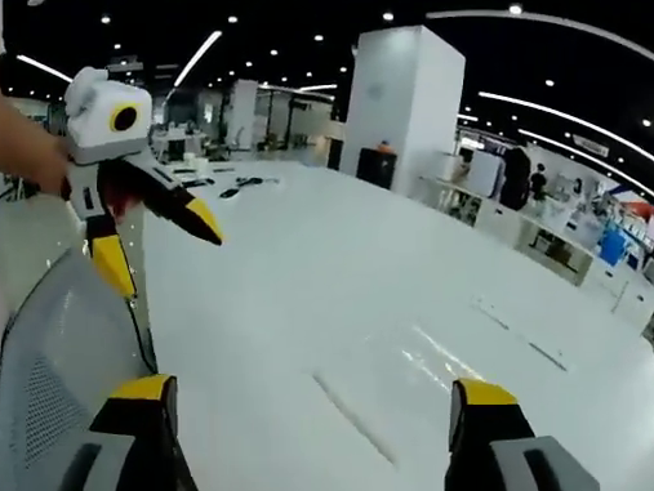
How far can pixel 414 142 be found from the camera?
9.348 feet

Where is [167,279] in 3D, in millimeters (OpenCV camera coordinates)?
(-292, 60, 436)

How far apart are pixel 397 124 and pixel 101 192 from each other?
10.306ft

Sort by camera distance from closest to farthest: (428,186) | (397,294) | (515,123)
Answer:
(397,294), (428,186), (515,123)

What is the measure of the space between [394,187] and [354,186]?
178.1 cm

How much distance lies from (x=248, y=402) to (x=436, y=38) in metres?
3.736

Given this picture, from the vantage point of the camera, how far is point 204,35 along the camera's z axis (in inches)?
135.16

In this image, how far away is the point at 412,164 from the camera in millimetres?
2954

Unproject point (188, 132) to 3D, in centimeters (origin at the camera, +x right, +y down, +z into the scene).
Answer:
(-294.4, -249.2, 499.7)

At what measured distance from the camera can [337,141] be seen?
379.0cm

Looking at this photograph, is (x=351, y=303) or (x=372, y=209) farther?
(x=372, y=209)

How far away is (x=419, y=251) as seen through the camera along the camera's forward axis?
29.01 inches

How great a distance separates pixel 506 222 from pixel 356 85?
2.548 m

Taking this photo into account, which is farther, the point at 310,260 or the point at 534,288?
the point at 534,288

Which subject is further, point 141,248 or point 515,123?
point 515,123

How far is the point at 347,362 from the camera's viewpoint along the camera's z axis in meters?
0.343

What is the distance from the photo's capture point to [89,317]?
8.30 inches

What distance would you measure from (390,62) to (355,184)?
239.5 centimetres

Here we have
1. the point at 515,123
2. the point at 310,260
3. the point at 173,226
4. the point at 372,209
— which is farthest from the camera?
the point at 515,123

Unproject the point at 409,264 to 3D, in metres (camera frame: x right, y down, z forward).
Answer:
(0.203, 0.047, 0.649)

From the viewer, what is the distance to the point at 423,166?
3.066 metres

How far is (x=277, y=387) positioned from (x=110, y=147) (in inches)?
12.22

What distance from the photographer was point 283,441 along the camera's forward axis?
0.224 m
